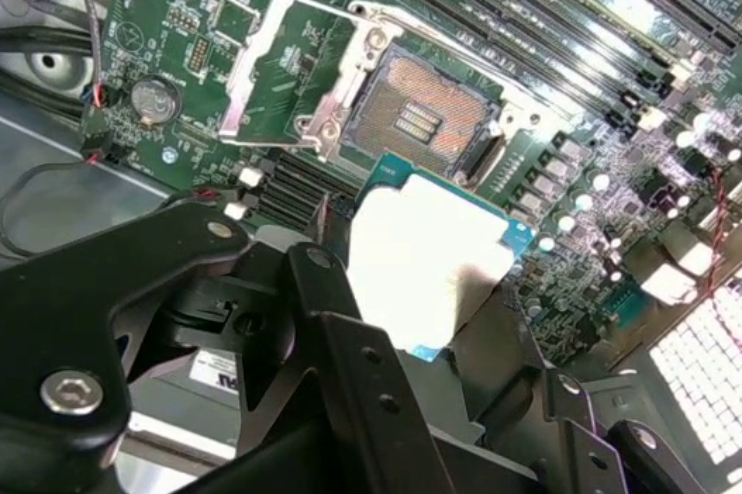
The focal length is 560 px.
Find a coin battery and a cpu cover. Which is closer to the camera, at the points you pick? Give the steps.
Coin battery: pixel (151, 102), depth ≈ 25.8 cm
Cpu cover: pixel (249, 58), depth ≈ 19.9 cm
Comparison: 19.9 < 25.8
Answer: cpu cover
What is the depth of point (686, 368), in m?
0.27
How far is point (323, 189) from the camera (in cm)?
28.5
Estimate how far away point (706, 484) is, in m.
0.23
